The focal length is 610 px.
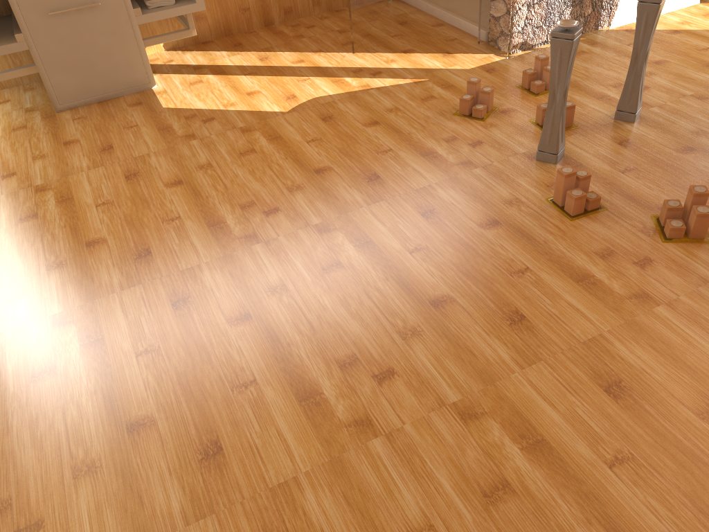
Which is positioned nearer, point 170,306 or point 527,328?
point 527,328

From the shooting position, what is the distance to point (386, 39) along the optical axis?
3283 millimetres

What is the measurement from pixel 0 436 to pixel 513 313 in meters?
1.31

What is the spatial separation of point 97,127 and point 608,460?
8.03ft

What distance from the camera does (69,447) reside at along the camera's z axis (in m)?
1.43

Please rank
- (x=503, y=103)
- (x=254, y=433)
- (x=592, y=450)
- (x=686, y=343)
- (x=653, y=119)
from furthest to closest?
(x=503, y=103) > (x=653, y=119) > (x=686, y=343) > (x=254, y=433) > (x=592, y=450)

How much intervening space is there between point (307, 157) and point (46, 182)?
1027 mm

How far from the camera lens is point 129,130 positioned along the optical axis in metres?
2.69

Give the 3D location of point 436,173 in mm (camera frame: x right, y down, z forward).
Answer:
(294, -332, 2204)

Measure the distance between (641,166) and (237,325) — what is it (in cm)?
148

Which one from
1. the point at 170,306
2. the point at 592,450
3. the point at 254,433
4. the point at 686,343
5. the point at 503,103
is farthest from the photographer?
the point at 503,103

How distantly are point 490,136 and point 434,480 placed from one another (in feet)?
4.91

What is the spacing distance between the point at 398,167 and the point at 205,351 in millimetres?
1030

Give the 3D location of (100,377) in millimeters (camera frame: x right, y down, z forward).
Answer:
(-657, 287, 1586)

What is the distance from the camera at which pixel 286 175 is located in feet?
7.49

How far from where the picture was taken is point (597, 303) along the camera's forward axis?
5.37ft

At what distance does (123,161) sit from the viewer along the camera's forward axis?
8.13ft

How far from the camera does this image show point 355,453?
1348mm

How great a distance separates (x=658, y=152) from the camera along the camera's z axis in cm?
219

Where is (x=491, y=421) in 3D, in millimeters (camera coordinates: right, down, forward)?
(309, 349, 1380)

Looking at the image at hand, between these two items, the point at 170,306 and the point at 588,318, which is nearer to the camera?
the point at 588,318

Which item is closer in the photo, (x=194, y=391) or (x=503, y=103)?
(x=194, y=391)

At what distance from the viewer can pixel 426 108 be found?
2.61m
